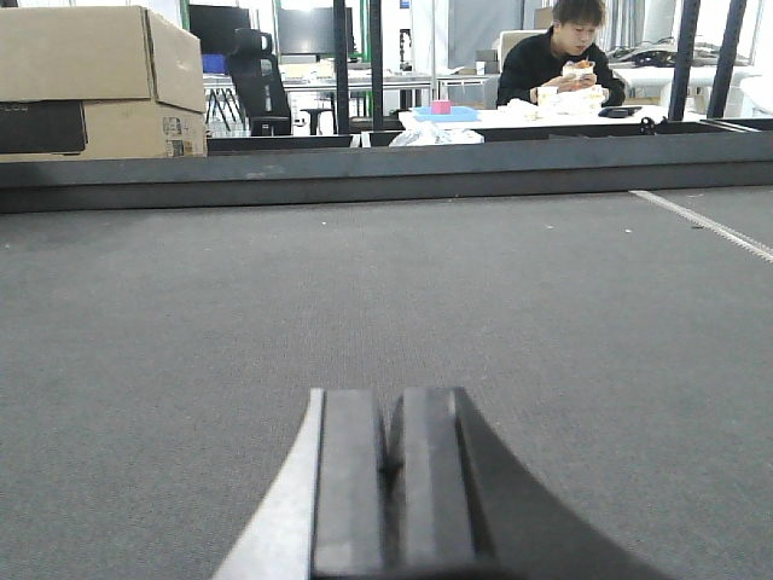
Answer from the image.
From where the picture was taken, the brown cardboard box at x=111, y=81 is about 86.1 centimetres away.
